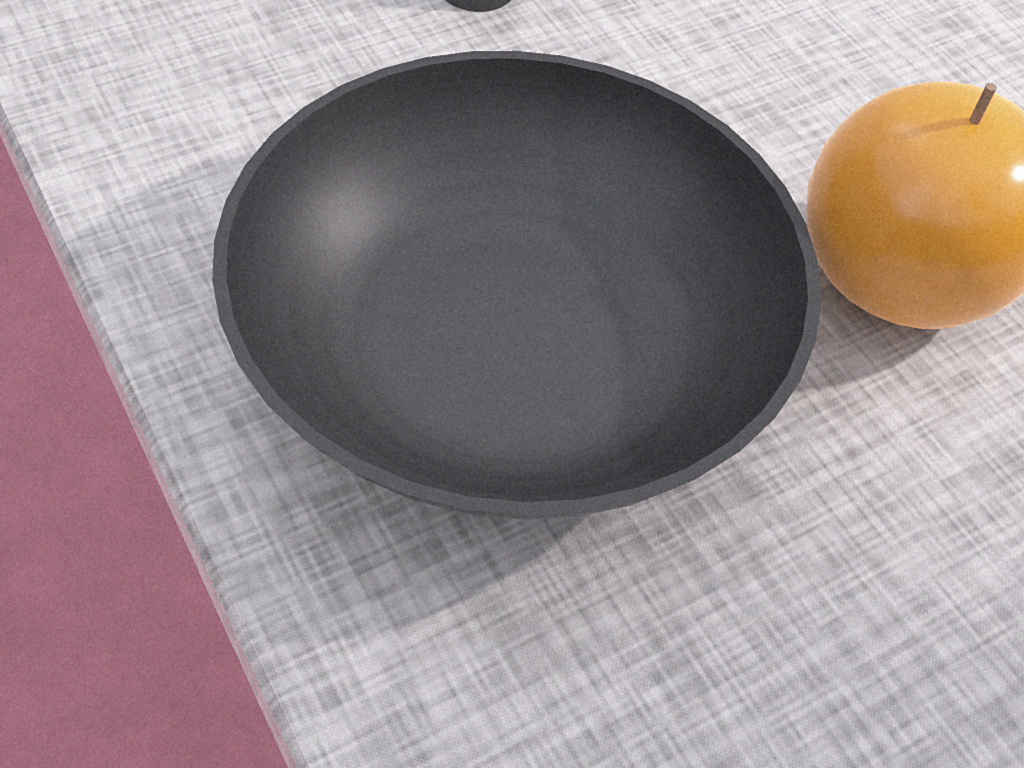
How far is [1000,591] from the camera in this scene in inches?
10.89

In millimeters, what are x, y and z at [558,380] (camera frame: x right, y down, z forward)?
(11, -1, 297)

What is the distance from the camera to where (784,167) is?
0.35 meters

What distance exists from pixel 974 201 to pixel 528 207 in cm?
11.1

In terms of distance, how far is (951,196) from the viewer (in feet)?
0.91

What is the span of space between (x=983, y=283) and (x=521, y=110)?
12.3 centimetres

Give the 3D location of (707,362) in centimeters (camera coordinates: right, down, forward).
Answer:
(4.6, -0.5, 29.5)

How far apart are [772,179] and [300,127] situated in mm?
114

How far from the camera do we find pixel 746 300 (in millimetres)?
298

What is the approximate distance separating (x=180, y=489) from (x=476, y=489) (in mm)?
67

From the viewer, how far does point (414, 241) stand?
0.32m

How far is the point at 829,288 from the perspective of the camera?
325 millimetres

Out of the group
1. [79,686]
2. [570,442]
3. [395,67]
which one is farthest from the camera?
[79,686]

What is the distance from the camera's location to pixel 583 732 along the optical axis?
252 millimetres

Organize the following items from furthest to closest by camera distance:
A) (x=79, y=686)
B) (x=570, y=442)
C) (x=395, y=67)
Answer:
(x=79, y=686) → (x=395, y=67) → (x=570, y=442)

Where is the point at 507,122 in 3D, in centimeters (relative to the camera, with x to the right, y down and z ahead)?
(-0.1, -6.8, 32.5)

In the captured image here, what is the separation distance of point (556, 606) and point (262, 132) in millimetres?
161

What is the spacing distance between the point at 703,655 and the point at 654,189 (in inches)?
4.80

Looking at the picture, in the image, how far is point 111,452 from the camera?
1.10m

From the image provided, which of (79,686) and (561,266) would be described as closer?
(561,266)

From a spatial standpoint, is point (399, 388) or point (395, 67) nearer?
point (399, 388)

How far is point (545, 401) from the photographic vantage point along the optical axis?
0.29 metres
